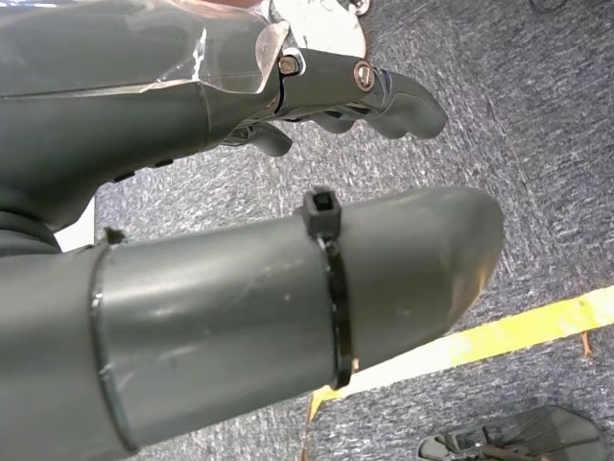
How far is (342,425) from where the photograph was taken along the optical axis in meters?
0.651

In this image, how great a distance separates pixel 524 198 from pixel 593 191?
86 millimetres

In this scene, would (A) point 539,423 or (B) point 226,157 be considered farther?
(B) point 226,157

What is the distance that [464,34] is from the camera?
69.1cm

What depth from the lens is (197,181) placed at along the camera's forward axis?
997mm

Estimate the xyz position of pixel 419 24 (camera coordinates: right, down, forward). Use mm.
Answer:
(208, -379, 748)

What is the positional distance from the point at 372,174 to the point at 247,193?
291mm

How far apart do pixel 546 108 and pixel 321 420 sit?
23.60 inches

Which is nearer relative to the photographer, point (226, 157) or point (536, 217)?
point (536, 217)

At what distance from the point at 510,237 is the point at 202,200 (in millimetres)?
666

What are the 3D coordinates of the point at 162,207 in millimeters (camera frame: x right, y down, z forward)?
(-353, -55, 1045)

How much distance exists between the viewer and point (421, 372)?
0.601 metres

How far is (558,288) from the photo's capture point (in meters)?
0.524

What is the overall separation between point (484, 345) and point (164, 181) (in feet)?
2.744

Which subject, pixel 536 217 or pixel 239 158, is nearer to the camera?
pixel 536 217

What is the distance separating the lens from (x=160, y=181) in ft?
3.529

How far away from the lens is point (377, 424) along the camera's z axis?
2.036ft

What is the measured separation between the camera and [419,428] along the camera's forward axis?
1.913ft

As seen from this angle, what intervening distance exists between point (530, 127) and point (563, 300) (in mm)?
257

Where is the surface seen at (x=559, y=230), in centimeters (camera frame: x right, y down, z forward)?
(34.6, 0.1, 53.9)

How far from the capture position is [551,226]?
0.546 meters
